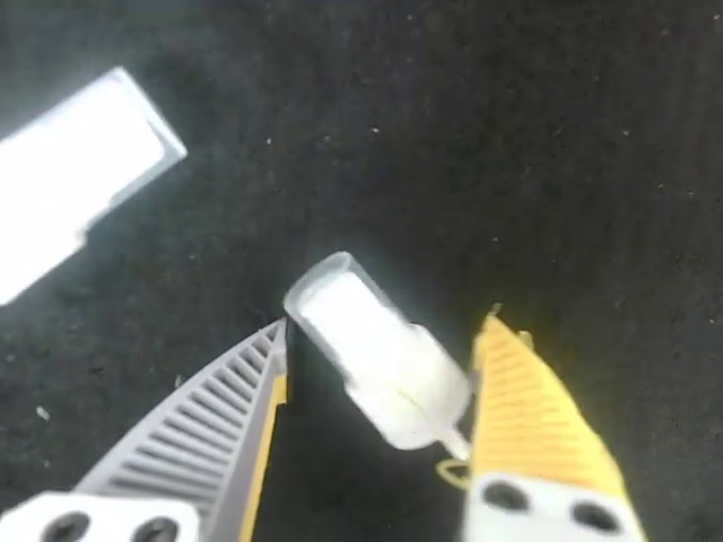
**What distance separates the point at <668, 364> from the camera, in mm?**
154 millimeters

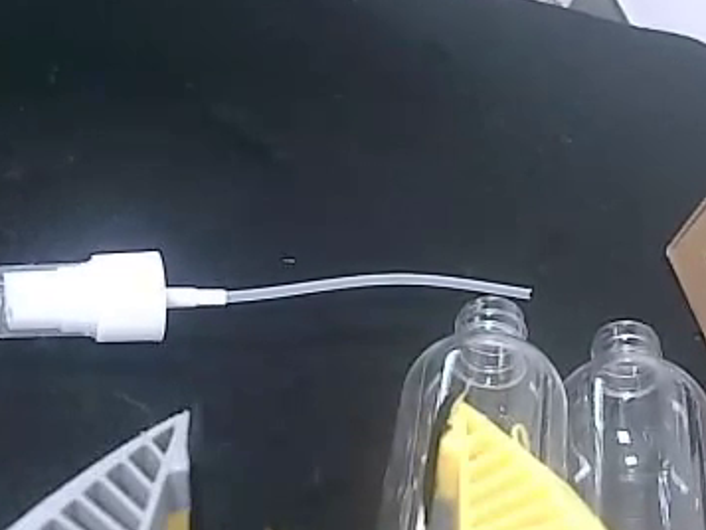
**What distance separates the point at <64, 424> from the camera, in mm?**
208 millimeters

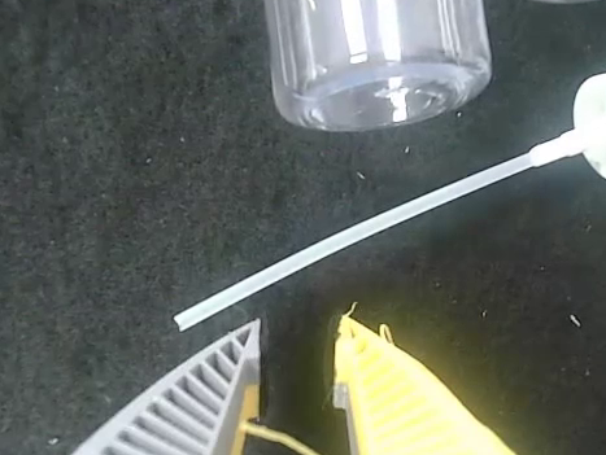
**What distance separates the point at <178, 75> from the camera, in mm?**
139 millimeters

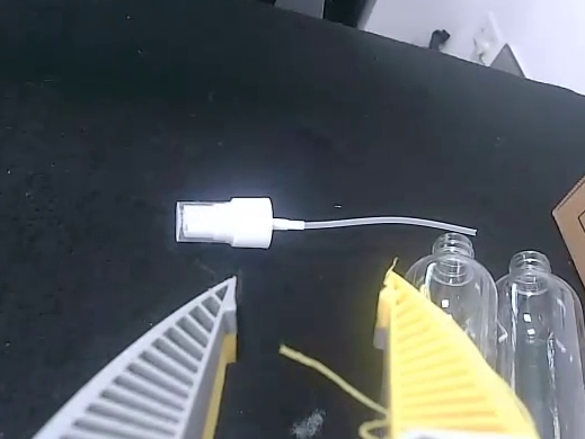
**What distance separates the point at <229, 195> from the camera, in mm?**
256 millimeters

